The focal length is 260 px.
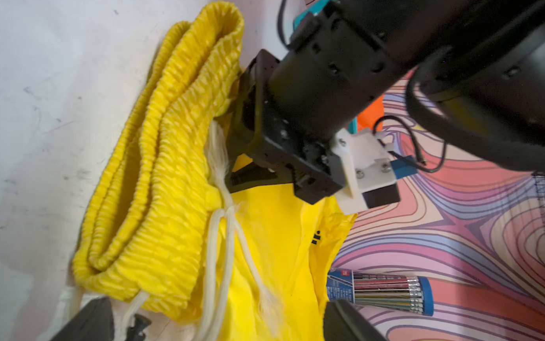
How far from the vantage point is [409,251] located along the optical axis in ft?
2.12

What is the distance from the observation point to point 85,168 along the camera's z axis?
120mm

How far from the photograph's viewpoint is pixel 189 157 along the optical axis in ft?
0.48

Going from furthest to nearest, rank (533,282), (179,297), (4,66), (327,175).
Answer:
(533,282) > (327,175) > (179,297) > (4,66)

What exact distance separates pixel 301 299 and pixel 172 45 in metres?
0.35

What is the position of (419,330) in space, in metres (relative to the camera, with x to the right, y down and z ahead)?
(0.290, 0.305, 0.608)

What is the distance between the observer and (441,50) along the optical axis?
0.14 metres

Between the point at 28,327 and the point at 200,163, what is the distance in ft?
0.35

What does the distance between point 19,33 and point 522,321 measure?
792 millimetres

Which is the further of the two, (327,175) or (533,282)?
(533,282)

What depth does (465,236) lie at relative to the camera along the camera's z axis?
0.63 meters

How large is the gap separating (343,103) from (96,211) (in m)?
0.14

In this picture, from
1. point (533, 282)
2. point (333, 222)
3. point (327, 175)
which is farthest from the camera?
point (533, 282)

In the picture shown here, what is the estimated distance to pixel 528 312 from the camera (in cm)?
57.4

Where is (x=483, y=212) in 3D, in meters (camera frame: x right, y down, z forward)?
(0.423, 0.080, 0.632)

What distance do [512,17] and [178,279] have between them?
176 millimetres

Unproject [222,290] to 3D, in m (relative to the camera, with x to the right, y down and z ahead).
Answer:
(-0.028, 0.059, 0.138)

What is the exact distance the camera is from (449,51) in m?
0.14

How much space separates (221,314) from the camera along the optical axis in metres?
0.13

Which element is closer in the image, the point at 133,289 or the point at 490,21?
the point at 133,289

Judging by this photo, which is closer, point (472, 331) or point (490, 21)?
point (490, 21)

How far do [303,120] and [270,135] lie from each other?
0.03m

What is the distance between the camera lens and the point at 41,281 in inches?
3.92
